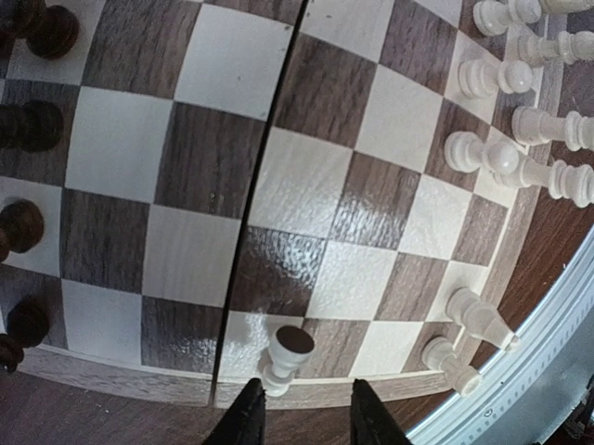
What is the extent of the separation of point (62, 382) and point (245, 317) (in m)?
0.086

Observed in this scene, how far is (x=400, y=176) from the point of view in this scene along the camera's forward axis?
10.6 cm

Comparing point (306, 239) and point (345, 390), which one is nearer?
point (306, 239)

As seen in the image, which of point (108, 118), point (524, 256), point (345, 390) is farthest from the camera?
point (524, 256)

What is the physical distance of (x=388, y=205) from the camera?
0.352 ft

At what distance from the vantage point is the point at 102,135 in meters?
0.074

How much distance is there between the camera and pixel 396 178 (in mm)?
105

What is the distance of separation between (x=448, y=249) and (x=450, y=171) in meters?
0.033

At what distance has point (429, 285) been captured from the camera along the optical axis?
126mm

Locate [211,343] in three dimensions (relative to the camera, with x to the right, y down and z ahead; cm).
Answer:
(-3.4, 4.0, 10.3)

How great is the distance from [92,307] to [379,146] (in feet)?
0.366

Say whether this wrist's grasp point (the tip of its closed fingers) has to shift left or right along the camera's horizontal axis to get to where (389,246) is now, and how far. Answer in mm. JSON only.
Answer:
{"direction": "right", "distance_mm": 30}

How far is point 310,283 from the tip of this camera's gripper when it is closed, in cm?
3.8

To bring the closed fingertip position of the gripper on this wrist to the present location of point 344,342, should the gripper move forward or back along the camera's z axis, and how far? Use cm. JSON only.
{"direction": "forward", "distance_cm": 2.8}

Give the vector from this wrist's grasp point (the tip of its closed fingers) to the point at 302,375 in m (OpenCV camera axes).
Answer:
(-0.003, 0.007, 0.027)

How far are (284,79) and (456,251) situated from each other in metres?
0.098

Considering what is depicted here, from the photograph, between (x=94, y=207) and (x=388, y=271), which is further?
(x=388, y=271)

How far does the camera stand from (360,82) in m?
0.091

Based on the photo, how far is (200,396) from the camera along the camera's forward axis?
4.30 inches

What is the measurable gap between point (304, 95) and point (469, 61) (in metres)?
0.068

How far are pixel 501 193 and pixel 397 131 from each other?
0.066m

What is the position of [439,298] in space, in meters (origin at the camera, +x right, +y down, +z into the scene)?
(0.061, 0.031, 0.131)

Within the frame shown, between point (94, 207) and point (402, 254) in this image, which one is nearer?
point (94, 207)

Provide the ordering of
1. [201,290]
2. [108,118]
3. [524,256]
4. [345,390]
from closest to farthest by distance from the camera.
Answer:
1. [108,118]
2. [201,290]
3. [345,390]
4. [524,256]

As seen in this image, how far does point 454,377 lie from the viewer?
11.9cm

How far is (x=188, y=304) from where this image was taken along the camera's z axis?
0.317 feet

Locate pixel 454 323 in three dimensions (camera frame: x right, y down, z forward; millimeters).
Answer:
(75, 46, 140)
